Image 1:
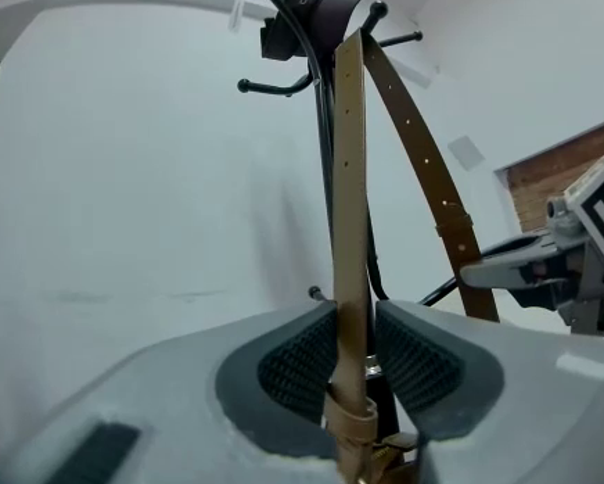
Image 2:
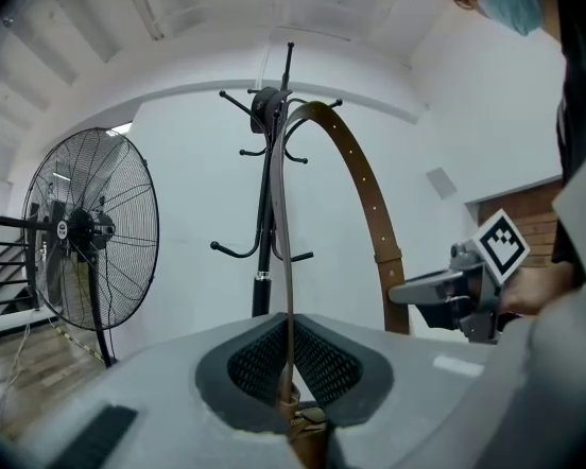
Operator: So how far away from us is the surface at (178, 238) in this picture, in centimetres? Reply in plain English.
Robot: Seen from the camera, the surface at (178, 238) lies at a depth of 74.4 centimetres.
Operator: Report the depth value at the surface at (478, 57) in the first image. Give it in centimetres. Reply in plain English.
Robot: The surface at (478, 57) in the first image sits 75.8 centimetres from the camera.
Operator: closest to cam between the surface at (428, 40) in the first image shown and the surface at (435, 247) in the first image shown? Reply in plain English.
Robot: Of the surface at (428, 40) in the first image shown and the surface at (435, 247) in the first image shown, the lower depth value goes to the surface at (435, 247) in the first image shown.
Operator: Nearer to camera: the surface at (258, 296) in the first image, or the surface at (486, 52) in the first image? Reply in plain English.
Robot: Comparing the surface at (258, 296) in the first image and the surface at (486, 52) in the first image, the smaller distance from the camera belongs to the surface at (258, 296) in the first image.
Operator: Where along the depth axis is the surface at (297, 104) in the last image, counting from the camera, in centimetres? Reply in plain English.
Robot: From the lens, the surface at (297, 104) in the last image is about 88.7 centimetres away.
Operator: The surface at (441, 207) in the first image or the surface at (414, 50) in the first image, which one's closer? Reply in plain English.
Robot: Of the surface at (414, 50) in the first image and the surface at (441, 207) in the first image, the lower depth value goes to the surface at (441, 207) in the first image.
